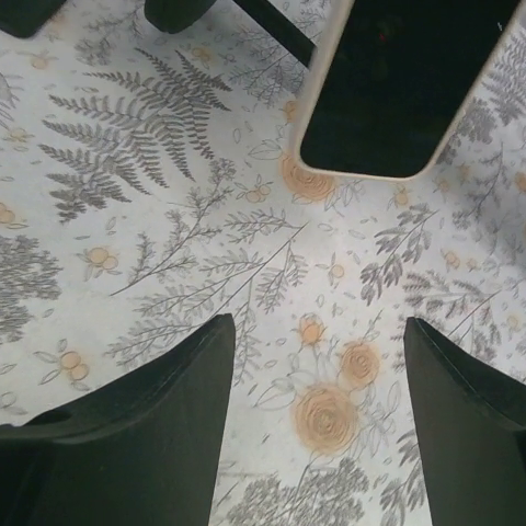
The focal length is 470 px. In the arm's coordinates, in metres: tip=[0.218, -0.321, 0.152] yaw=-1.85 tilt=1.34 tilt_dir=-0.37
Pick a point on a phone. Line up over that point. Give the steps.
Phone: pixel (406, 49)
Where the gripper would land: (235, 401)
Error right in the image ≈ 0.024 m
Error up in the image ≈ 0.107 m
Image right, in the arm's axes = (cos(yaw), sin(yaw)) = (cos(-1.85), sin(-1.85)) = (-0.276, -0.961)
Image up, in the arm's axes = (-sin(yaw), cos(yaw)) = (0.961, -0.276)
Move = error right × image right + error up × image up = 0.024 × (-0.276, -0.961) + 0.107 × (0.961, -0.276) = (0.096, -0.053) m
Goal = tip + move = (0.218, -0.321) + (0.096, -0.053) = (0.314, -0.374) m
Distance to move = √(0.096² + (-0.053)²) = 0.110 m
Lined up to begin with (within 0.02 m)? 0.110 ≥ 0.02, so no
